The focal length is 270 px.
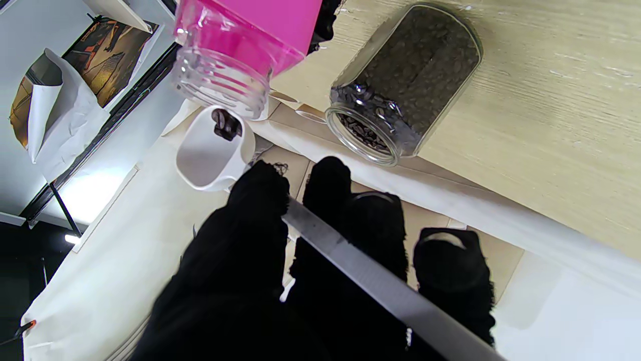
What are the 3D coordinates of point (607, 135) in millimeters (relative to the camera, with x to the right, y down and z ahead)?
(292, -49, 263)

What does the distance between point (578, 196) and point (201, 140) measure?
46.9cm

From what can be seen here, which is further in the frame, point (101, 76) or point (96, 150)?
point (96, 150)

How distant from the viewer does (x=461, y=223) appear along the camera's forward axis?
52.3cm

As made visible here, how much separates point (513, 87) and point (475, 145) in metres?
0.137

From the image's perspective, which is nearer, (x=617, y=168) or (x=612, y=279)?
(x=617, y=168)

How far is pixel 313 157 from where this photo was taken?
0.771 m

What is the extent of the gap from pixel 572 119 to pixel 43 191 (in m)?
3.199

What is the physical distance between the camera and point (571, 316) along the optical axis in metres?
0.394

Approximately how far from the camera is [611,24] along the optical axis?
193mm

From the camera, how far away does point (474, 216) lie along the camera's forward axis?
51.3 centimetres

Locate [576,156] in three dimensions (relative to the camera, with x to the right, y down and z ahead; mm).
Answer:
(303, -34, 307)

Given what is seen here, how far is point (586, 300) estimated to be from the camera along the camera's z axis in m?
0.395

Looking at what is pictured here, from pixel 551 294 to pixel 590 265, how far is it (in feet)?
0.233

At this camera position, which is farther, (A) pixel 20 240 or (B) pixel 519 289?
(A) pixel 20 240

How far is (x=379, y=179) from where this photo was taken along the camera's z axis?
656 mm

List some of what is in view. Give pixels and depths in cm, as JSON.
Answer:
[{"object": "white bowl", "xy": [212, 150], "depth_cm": 14.1}]

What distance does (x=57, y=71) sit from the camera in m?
1.636
